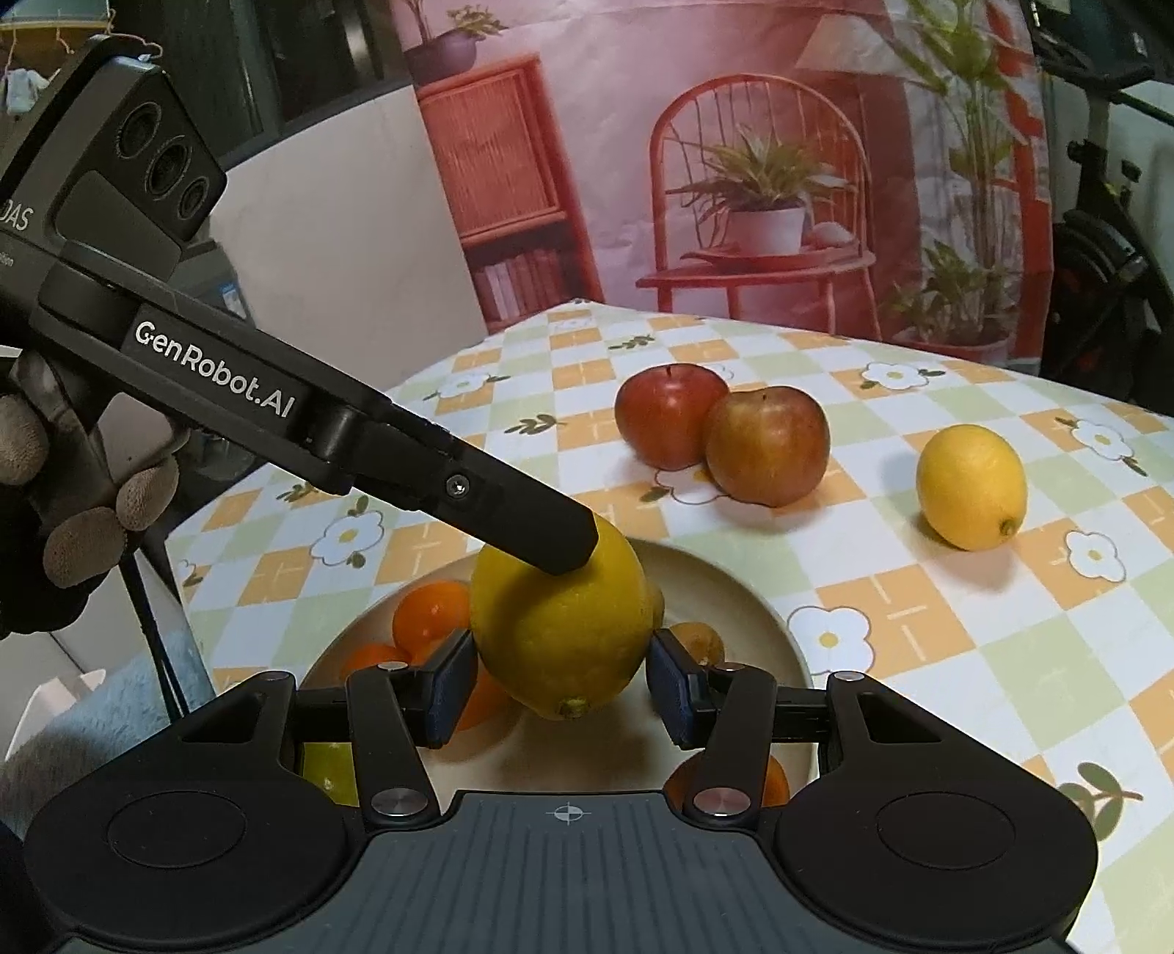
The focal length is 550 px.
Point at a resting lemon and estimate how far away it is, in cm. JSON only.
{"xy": [564, 643], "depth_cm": 12.5}
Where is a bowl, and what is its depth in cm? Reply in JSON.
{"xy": [613, 750], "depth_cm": 18.5}
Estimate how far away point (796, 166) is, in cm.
74.2
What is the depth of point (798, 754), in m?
0.141
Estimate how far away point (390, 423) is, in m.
0.096
